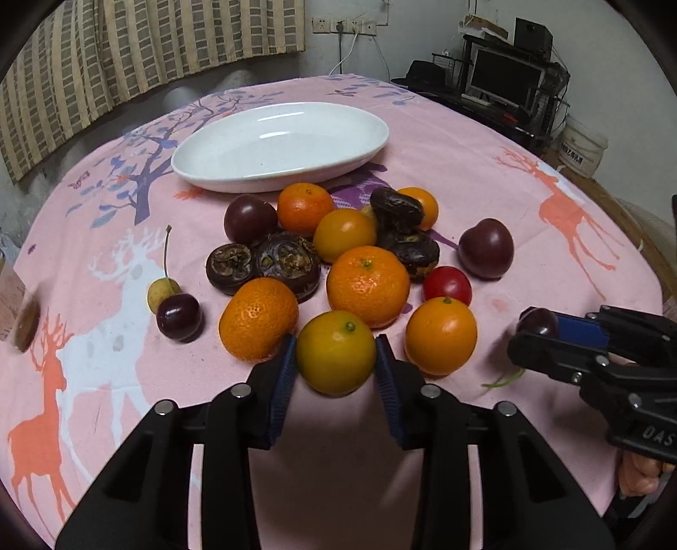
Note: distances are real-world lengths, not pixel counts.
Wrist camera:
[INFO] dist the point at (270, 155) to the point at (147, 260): 18 centimetres
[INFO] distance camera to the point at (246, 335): 11 centimetres
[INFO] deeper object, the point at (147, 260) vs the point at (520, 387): The point at (147, 260)
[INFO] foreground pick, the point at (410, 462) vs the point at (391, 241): The point at (410, 462)
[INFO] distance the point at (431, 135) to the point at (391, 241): 26 centimetres
